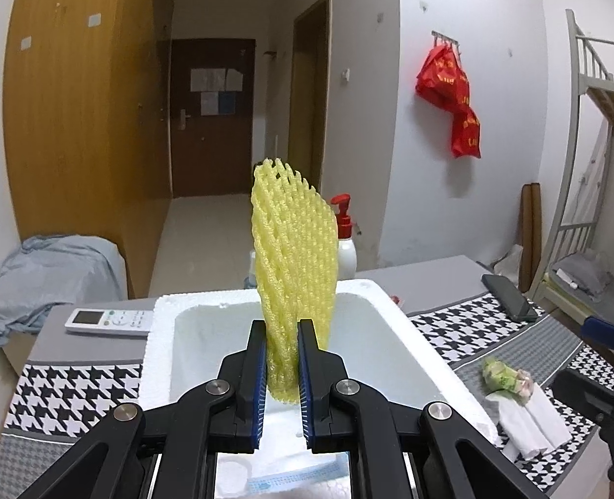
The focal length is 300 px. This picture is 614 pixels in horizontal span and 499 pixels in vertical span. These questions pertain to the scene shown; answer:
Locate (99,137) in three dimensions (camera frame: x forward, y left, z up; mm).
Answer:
(981, 863, 479)

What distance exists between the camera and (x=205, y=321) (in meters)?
0.212

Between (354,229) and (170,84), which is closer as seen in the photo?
(354,229)

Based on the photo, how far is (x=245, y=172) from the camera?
380.1cm

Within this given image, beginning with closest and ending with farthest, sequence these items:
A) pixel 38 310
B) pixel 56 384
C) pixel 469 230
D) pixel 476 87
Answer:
1. pixel 56 384
2. pixel 38 310
3. pixel 476 87
4. pixel 469 230

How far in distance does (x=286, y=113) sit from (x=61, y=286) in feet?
8.376

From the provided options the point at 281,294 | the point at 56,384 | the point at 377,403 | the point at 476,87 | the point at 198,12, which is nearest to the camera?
the point at 377,403

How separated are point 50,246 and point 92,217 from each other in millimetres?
254

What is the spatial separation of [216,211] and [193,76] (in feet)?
5.697

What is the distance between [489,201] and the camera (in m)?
1.764

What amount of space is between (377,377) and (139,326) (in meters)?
0.342

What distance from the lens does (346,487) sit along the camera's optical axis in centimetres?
9.5

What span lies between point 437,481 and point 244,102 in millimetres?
3942

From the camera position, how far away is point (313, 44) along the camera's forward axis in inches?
88.68

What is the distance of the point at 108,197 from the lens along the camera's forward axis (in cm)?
110.3

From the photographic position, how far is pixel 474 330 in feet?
1.463

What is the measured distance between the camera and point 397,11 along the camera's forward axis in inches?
42.53

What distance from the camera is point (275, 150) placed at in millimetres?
3232

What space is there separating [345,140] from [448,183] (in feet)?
2.257

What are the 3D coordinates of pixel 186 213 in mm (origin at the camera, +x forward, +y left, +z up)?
(3119, 1327, 403)

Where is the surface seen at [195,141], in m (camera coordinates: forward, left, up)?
(3.403, 1.370, 1.351)

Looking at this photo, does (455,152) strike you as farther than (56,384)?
Yes

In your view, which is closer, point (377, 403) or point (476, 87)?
point (377, 403)
